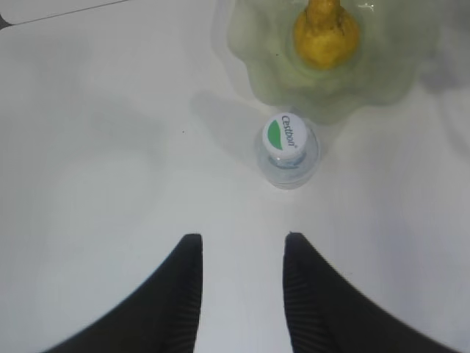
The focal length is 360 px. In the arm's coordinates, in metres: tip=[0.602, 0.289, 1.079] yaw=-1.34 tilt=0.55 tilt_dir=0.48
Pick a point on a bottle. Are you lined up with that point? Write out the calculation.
Bottle: pixel (288, 147)
Where the gripper would land: (275, 233)
Offset right in the image ~ 0.015 m
Offset up in the image ~ 0.064 m
Image right, in the arm's axes = (cos(yaw), sin(yaw)) = (cos(-1.34), sin(-1.34)) = (0.229, -0.973)
Image up, in the arm's axes = (-sin(yaw), cos(yaw)) = (0.973, 0.229)
Move = offset right * image right + offset up * image up = 0.015 * (0.229, -0.973) + 0.064 * (0.973, 0.229) = (0.066, 0.000) m
Goal = tip + move = (0.602, 0.289) + (0.066, 0.000) = (0.668, 0.289) m
Distance to move = sqrt(0.066**2 + 0.000**2) = 0.066 m
Lined up (within 0.02 m)? 0.066 >= 0.02, so no
